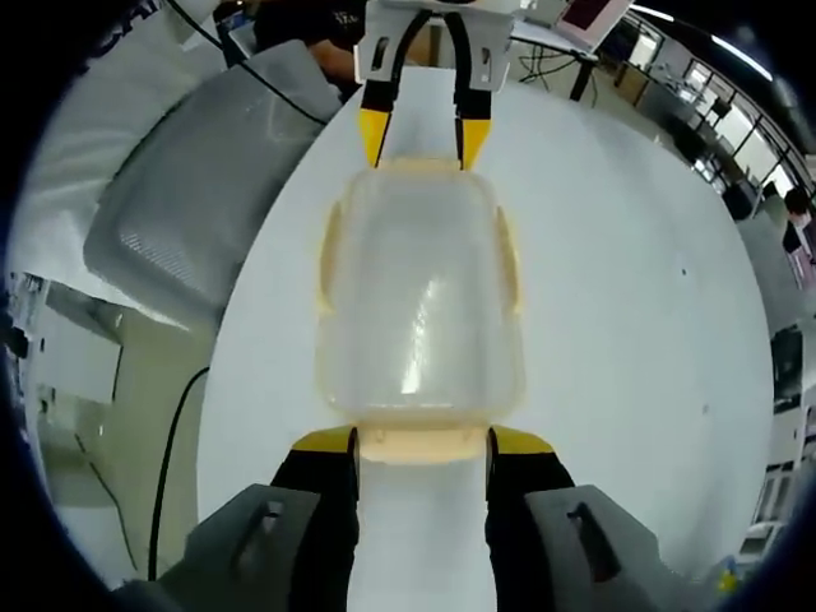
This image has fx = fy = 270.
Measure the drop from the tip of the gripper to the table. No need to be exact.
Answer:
About 3 inches
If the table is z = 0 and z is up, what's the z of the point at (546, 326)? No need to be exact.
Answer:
About 0 inches
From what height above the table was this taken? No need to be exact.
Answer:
About 8 inches
